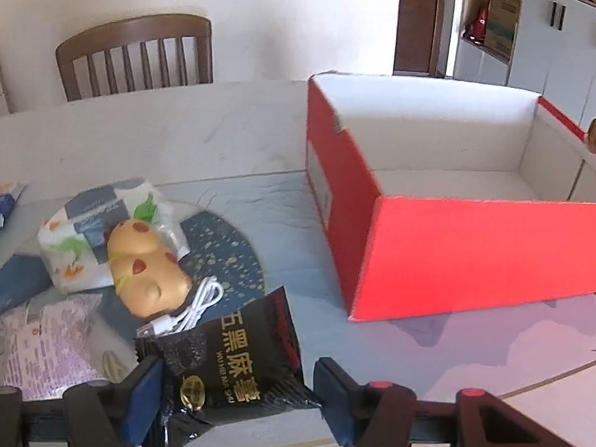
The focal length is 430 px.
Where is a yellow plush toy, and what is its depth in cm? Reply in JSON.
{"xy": [151, 284], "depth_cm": 27.6}
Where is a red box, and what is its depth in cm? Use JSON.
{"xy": [439, 217], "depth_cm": 22.6}
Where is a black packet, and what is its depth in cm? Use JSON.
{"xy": [233, 369], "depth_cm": 13.1}
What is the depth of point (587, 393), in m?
0.229
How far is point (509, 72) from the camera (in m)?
1.979
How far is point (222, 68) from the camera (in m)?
1.220
